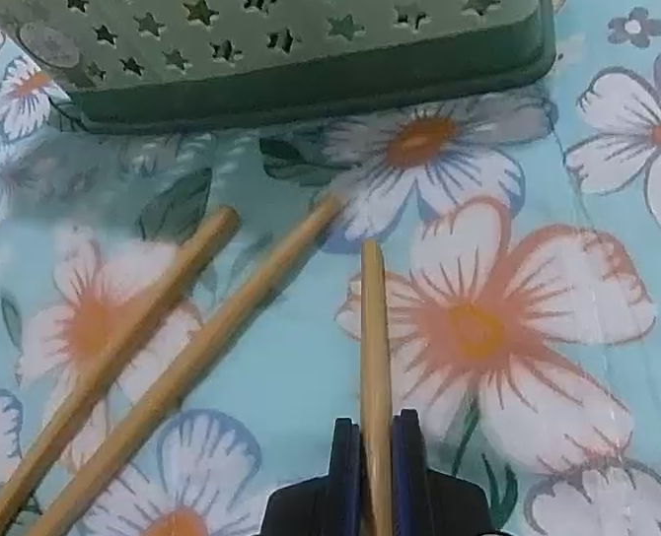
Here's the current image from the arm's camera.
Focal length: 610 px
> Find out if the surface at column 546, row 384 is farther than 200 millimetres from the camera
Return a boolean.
false
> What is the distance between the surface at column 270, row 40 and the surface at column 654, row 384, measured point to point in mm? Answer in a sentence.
The actual distance between the surface at column 270, row 40 and the surface at column 654, row 384 is close to 135 millimetres.
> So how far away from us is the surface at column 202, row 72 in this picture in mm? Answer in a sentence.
Measured from the camera, the surface at column 202, row 72 is 183 millimetres away.
